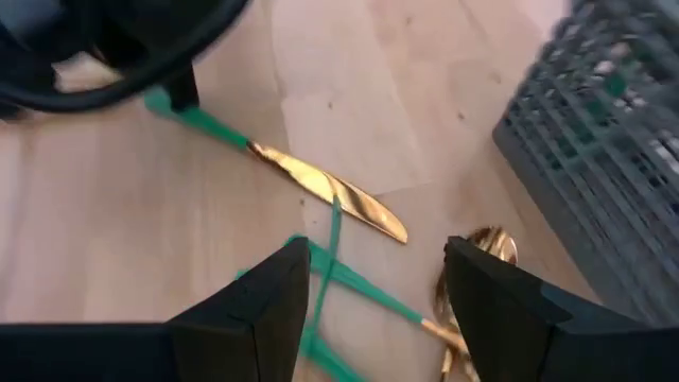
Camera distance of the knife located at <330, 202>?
23.3 cm
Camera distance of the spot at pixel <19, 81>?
15.6 cm
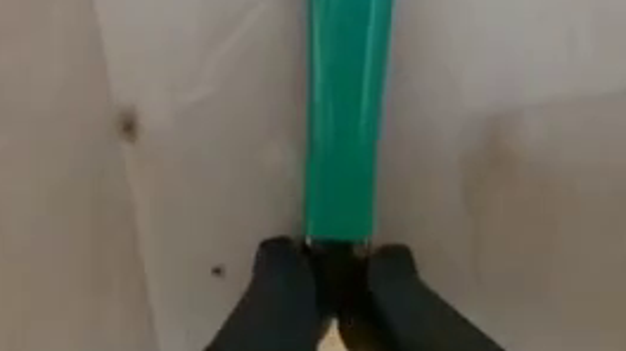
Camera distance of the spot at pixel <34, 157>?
9.6 cm
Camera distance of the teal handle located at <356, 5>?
9.4 cm
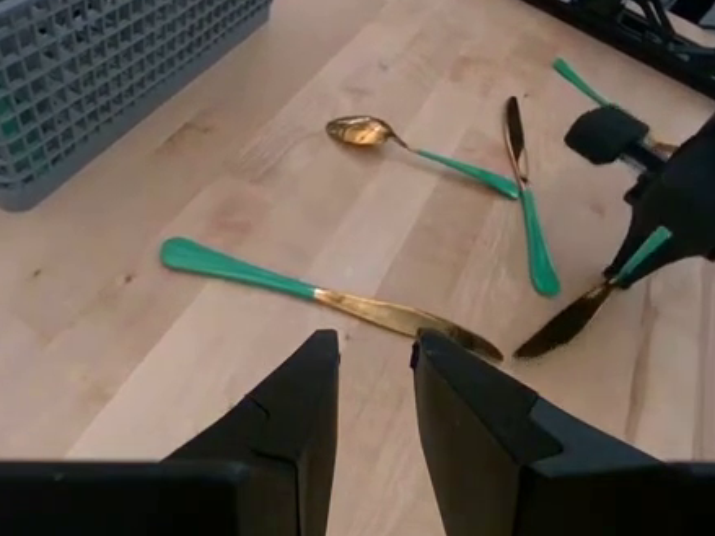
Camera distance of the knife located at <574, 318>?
38.0 cm
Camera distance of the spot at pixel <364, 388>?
31.0 cm
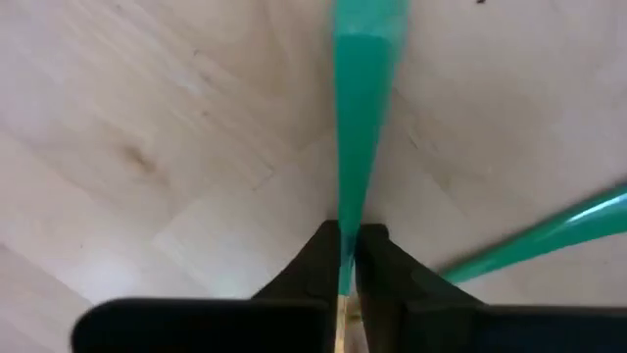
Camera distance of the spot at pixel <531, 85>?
7.4 cm
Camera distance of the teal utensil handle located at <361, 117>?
8.1 cm
